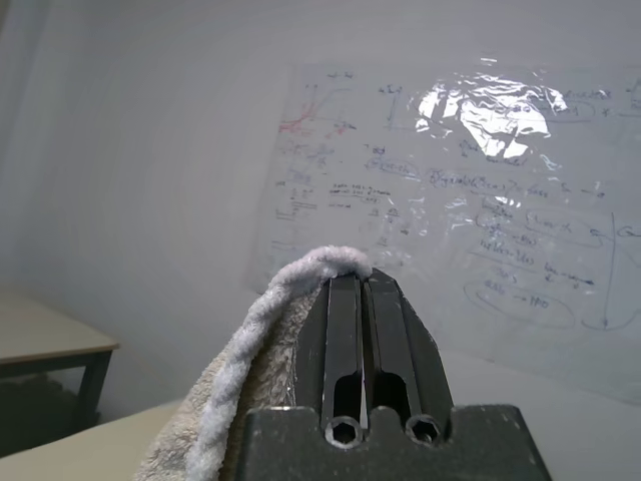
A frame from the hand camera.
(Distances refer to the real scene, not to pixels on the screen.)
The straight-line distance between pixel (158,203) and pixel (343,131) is 86.0 centimeters.
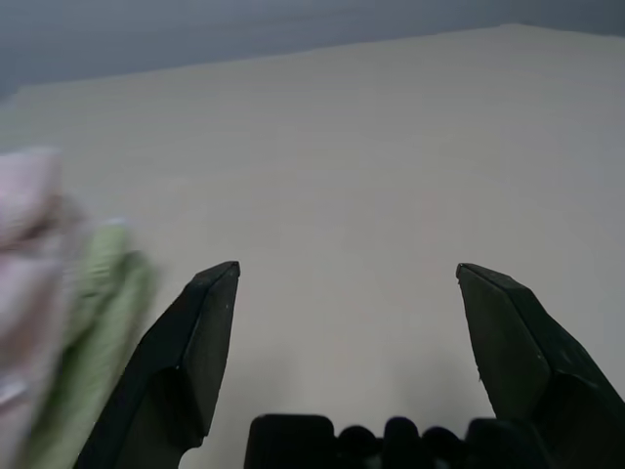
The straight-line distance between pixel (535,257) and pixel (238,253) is 22.4 centimeters.
